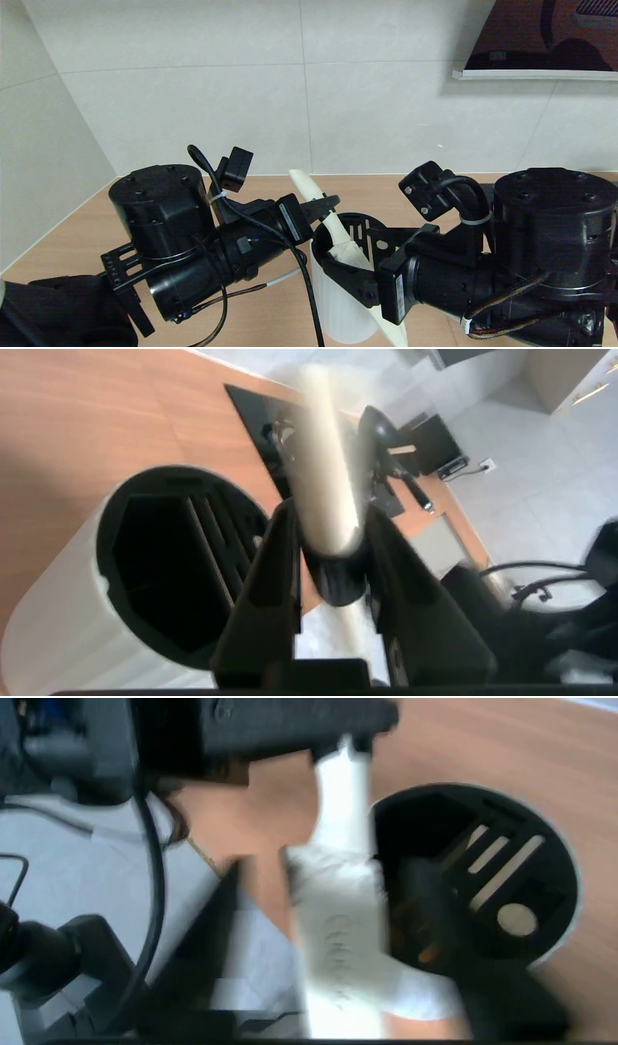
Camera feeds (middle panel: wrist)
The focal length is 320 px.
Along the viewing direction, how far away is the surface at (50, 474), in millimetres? 327 mm
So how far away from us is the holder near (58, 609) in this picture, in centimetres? 18.1 cm
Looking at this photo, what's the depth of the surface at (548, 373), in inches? 55.0 in
